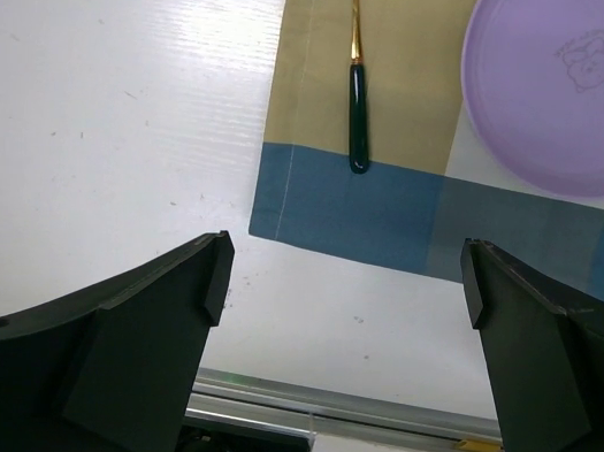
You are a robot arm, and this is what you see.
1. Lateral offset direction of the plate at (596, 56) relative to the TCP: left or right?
Right, no doubt.
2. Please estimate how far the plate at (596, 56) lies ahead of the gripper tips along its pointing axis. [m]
About 0.21 m.
